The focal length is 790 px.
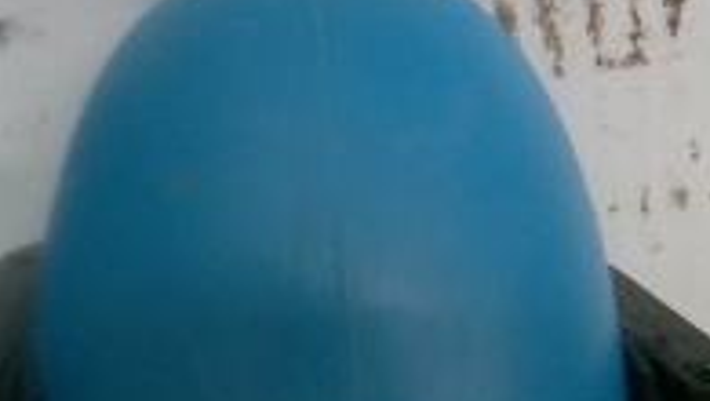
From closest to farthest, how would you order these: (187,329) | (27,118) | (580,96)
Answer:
(187,329)
(27,118)
(580,96)

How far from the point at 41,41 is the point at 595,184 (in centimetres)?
16.1

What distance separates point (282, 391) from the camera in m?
0.069

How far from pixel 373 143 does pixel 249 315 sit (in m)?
0.021

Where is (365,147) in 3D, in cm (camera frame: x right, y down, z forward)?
(0.1, -0.5, 8.0)

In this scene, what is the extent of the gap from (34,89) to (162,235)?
0.155m

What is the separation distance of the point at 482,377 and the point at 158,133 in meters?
0.039

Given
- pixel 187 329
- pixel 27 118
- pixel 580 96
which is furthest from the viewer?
pixel 580 96

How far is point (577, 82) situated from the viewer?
0.234 meters

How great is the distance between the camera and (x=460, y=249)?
77mm

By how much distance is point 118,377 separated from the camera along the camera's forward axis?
7.1 cm

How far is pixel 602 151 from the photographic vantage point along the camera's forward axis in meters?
0.239

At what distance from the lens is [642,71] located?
23.6 cm

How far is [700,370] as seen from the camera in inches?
3.29

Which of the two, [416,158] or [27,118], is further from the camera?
[27,118]

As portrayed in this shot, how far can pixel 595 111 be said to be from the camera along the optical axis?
236mm

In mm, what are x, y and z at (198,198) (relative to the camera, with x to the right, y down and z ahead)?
(-15, 0, 75)

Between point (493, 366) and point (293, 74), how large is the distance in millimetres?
35

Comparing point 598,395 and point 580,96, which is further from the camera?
point 580,96

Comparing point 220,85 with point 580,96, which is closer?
point 220,85

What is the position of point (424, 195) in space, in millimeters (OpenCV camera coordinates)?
(6, 0, 79)

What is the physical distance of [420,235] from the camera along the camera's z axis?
7.6cm
